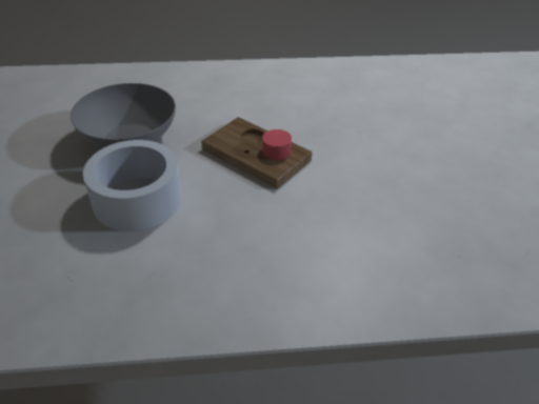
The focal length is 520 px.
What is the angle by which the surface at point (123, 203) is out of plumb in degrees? 1
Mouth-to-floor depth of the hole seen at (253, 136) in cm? 0.6
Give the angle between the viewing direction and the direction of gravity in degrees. 47
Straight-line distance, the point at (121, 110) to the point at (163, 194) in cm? 20.7
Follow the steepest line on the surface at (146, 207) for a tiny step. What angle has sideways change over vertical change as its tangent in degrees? 0
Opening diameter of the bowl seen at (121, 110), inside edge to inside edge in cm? 12.5
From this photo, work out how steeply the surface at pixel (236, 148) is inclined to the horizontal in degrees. 0
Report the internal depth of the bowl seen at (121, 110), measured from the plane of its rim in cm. 4.3
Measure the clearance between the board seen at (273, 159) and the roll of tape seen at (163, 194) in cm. 6.6
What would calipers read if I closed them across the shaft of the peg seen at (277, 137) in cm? 3.5
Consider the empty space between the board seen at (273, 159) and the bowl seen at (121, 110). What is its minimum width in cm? 4.2
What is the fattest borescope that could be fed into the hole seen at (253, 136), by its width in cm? 3.2
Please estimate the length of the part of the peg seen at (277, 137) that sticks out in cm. 2.0
